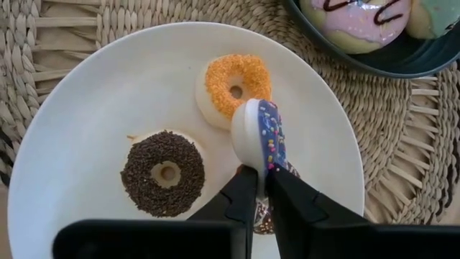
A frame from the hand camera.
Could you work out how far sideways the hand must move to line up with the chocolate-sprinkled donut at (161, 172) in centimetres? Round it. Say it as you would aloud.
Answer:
left: five centimetres
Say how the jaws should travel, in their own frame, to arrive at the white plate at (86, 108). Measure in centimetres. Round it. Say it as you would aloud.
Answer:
left: nine centimetres, up: three centimetres, forward: two centimetres
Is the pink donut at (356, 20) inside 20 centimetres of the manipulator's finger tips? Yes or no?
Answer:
yes
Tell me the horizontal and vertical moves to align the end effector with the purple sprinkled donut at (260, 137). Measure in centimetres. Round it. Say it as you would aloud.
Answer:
right: zero centimetres, up: two centimetres
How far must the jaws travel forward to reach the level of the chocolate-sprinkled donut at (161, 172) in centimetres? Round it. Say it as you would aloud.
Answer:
one centimetre
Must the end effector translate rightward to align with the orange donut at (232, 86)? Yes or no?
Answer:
no
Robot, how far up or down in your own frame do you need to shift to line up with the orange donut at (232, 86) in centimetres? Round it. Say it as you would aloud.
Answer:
up: three centimetres
